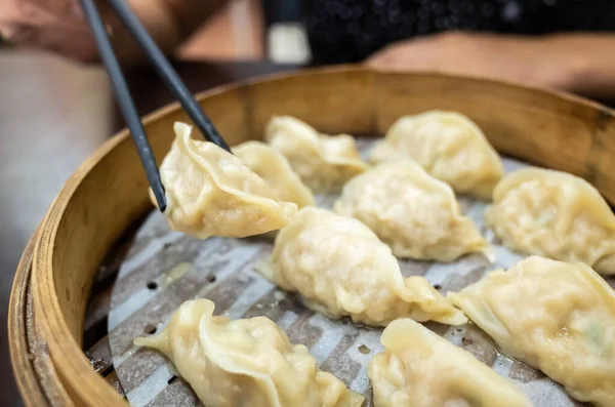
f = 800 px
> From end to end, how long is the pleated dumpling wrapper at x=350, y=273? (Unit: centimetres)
close to 7.6 centimetres
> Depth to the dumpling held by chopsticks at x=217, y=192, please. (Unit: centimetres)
It's roughly 28.4 centimetres from the lens.
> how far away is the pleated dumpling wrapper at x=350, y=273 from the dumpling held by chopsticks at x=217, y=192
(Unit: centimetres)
5.8 centimetres
